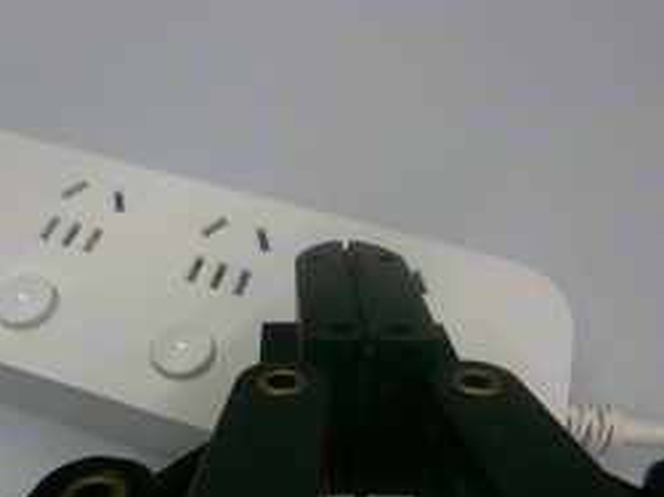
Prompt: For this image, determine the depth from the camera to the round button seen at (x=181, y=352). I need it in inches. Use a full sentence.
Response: Looking through the camera, the round button seen at (x=181, y=352) is about 5.3 inches away.

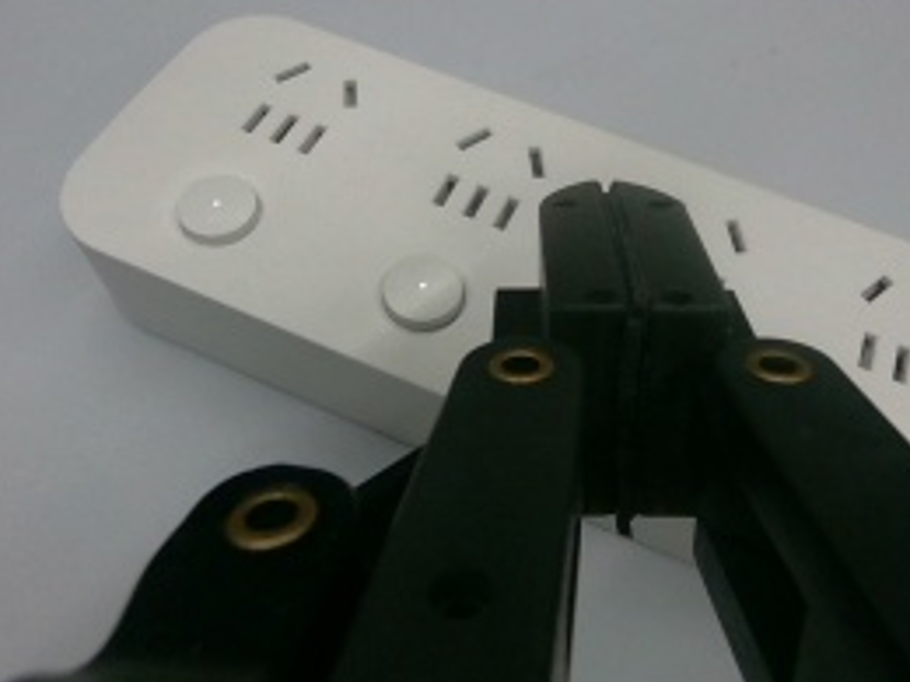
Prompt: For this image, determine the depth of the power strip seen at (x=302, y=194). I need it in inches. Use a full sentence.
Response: Looking through the camera, the power strip seen at (x=302, y=194) is about 5.7 inches away.

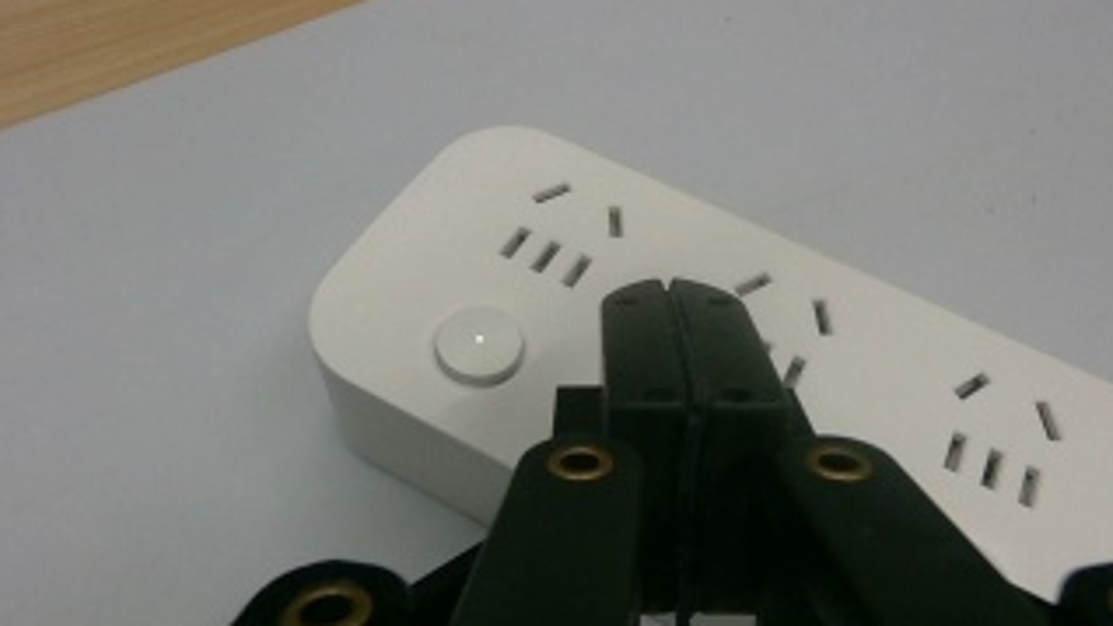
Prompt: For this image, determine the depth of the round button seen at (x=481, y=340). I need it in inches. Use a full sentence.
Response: Looking through the camera, the round button seen at (x=481, y=340) is about 5.0 inches away.

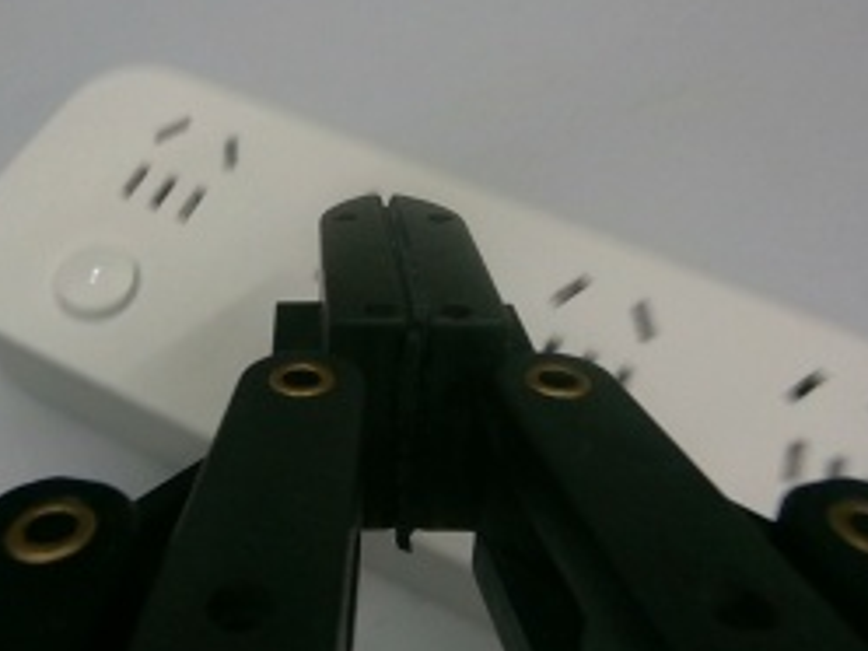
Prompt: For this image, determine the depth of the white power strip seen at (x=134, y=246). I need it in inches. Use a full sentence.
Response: Looking through the camera, the white power strip seen at (x=134, y=246) is about 5.6 inches away.

